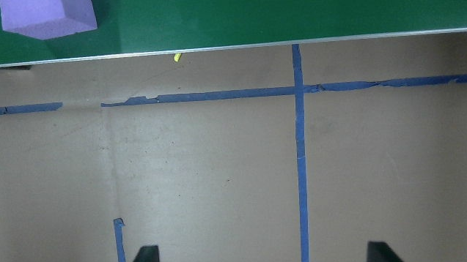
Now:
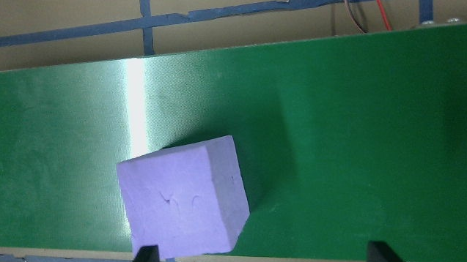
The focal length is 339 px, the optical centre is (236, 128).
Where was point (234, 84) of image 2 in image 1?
out of view
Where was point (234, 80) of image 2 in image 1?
out of view
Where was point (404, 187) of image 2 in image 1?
out of view
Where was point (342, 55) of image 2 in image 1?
out of view
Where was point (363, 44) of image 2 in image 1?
out of view
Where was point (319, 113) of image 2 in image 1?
out of view
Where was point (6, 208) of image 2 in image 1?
[192, 12]
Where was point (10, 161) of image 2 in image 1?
out of view
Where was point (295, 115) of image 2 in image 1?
out of view
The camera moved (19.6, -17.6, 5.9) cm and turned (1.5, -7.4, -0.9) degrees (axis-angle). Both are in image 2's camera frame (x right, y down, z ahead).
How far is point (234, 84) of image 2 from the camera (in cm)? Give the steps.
Match in image 1: out of view, so can't triangulate
Depth by eye ≈ 23.3 cm
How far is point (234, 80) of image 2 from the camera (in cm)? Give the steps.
Match in image 1: out of view, so can't triangulate
Depth by eye ≈ 23.3 cm
